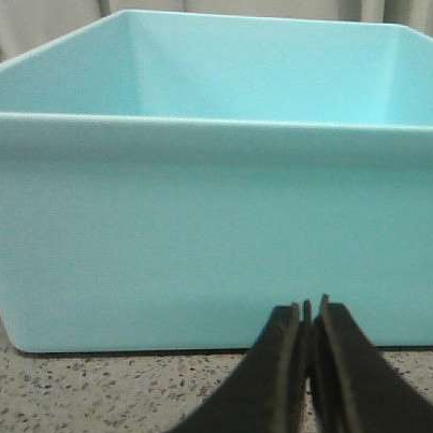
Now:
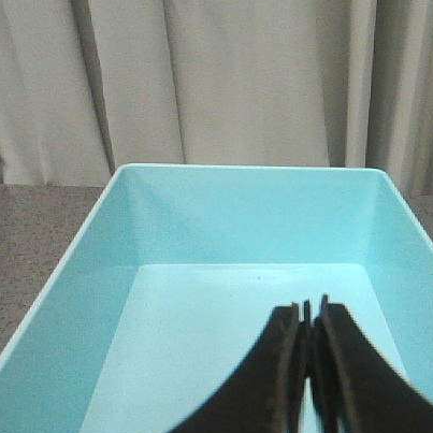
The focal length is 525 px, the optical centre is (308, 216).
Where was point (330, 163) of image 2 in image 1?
hidden
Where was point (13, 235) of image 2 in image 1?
hidden
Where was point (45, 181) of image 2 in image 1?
hidden
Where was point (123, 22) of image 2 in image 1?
out of view
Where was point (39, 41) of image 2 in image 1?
out of view
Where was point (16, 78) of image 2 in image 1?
out of view
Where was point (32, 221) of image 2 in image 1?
hidden
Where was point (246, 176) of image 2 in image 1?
[257, 27]
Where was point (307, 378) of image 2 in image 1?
on the gripper
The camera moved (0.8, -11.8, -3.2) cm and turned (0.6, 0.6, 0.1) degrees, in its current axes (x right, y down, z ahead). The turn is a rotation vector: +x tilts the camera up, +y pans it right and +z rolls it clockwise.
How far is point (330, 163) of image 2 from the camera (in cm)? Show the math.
In image 1: hidden, so can't triangulate
Depth by eye: about 70.2 cm
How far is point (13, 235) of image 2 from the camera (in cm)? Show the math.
In image 1: hidden, so can't triangulate
Depth by eye: about 55.9 cm
